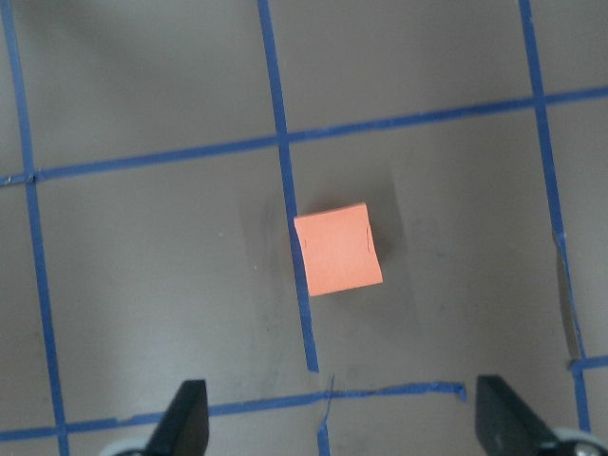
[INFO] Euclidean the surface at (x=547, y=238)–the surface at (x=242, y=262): 278mm.
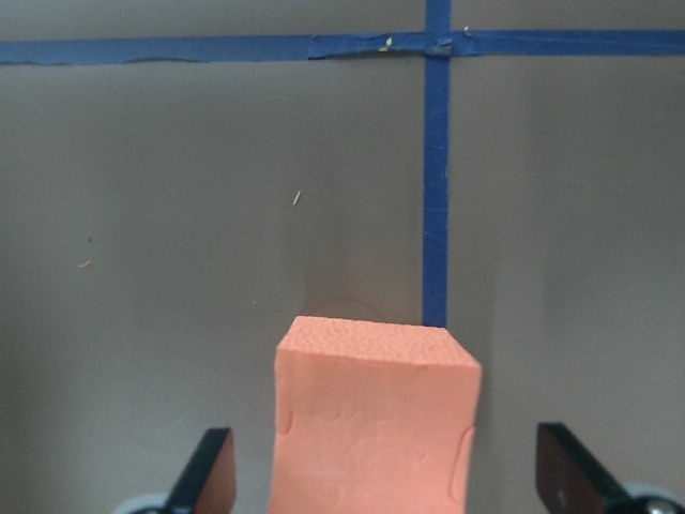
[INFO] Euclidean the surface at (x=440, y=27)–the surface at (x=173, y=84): 107mm.
